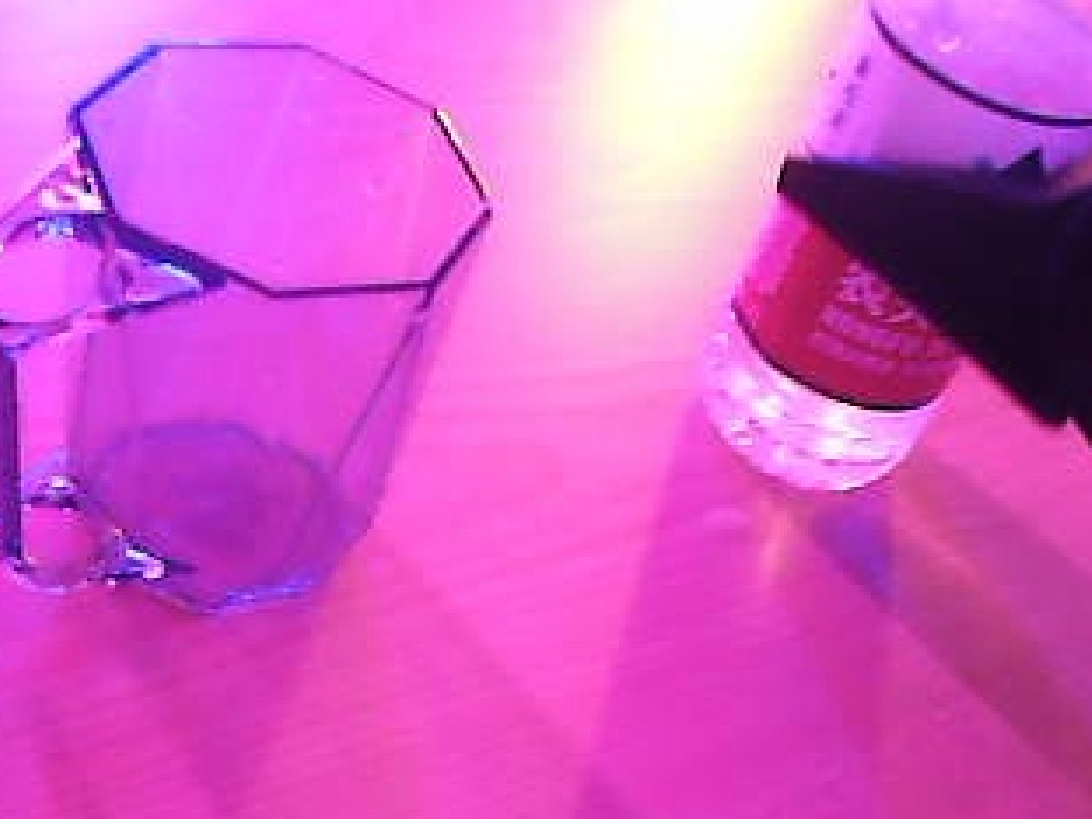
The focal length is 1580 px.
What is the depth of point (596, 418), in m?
0.439
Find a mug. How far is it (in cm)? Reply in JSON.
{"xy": [201, 316], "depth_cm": 28.5}
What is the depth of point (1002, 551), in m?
0.450
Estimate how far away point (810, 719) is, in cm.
38.6
